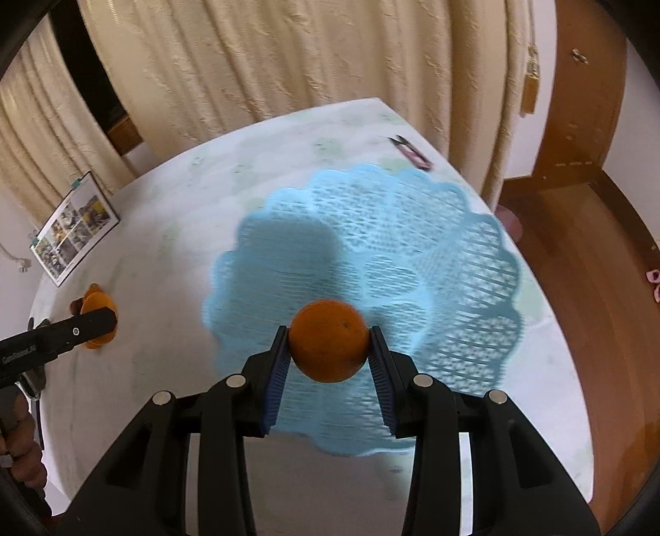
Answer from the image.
Between the spot at pixel 366,144 and the spot at pixel 476,315, the one that comes first in depth is the spot at pixel 476,315.
The estimated depth of the spot at pixel 246,220 from the camera is 0.20 metres.
The spot at pixel 386,259 sits 0.21 metres from the camera.
distance from the spot at pixel 246,220 to the spot at pixel 350,97 is roughly 0.68 metres
The camera is separated from the spot at pixel 249,103 by 0.61 metres.
